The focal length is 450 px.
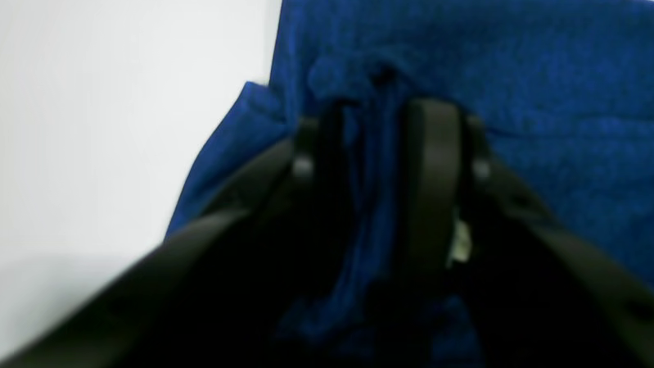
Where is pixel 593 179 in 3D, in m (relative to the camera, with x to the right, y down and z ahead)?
(0.075, -0.001, 0.117)

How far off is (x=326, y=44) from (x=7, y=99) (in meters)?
0.09

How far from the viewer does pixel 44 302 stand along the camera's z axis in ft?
0.43

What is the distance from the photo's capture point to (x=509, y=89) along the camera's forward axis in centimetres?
12.2

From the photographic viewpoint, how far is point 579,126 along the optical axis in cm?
11.9

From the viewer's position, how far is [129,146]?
0.435 ft

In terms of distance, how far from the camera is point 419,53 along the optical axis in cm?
11.9

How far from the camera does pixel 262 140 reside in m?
0.12

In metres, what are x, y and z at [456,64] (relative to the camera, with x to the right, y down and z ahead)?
(0.037, -0.034, 0.122)

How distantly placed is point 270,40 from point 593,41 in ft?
0.31

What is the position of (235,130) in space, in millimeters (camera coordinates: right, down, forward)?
(-25, -15, 127)

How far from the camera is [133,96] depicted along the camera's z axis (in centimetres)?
13.3

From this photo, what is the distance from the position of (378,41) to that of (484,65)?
0.105 ft

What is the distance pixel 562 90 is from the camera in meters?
0.12

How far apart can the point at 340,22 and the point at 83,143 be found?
0.08m

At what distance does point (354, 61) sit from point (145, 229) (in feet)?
0.24

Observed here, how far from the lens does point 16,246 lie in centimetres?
13.2

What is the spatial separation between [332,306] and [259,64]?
7.0cm
